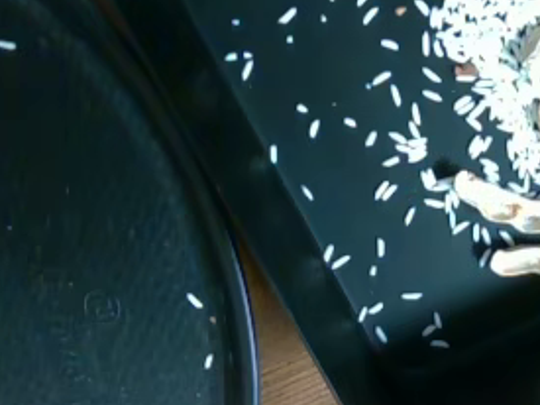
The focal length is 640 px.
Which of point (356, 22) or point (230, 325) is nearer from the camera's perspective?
point (356, 22)

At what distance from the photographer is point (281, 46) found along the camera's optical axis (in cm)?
21.6

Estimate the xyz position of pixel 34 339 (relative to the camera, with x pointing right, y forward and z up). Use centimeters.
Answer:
(-8.9, 25.1, -5.3)

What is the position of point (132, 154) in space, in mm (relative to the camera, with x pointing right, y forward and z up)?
(-47, 230, 16)

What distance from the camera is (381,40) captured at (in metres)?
0.210

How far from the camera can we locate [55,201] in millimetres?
239

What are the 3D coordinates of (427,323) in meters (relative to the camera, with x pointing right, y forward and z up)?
(0.056, 0.221, -0.043)

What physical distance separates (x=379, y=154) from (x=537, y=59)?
2.28 inches

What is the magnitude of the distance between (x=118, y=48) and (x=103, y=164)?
0.041 m

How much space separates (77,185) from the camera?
0.236 m

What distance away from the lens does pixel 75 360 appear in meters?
0.249

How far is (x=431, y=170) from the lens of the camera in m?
0.213

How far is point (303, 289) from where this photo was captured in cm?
20.7

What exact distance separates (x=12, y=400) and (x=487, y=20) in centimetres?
22.5

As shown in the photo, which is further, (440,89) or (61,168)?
(61,168)

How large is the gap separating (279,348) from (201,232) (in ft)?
0.173

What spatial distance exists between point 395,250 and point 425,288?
17 millimetres

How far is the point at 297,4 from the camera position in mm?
213

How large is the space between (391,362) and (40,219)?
138 millimetres

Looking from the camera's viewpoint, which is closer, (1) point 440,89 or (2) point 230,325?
(1) point 440,89

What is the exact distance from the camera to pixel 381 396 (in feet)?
0.701
